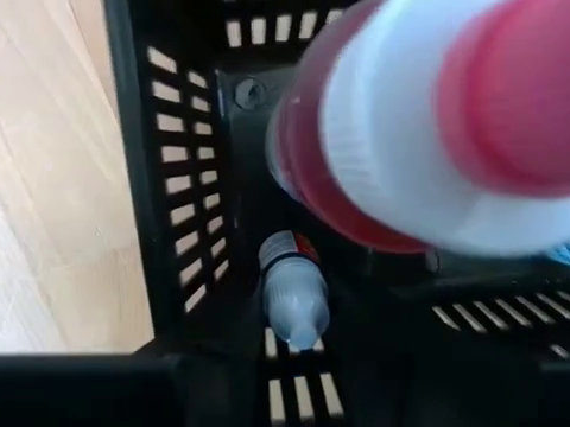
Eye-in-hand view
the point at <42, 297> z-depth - 0.129 m
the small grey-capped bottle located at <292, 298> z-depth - 0.087 m
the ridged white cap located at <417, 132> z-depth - 0.050 m
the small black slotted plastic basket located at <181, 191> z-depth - 0.090 m
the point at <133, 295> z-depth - 0.132 m
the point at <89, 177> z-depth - 0.125 m
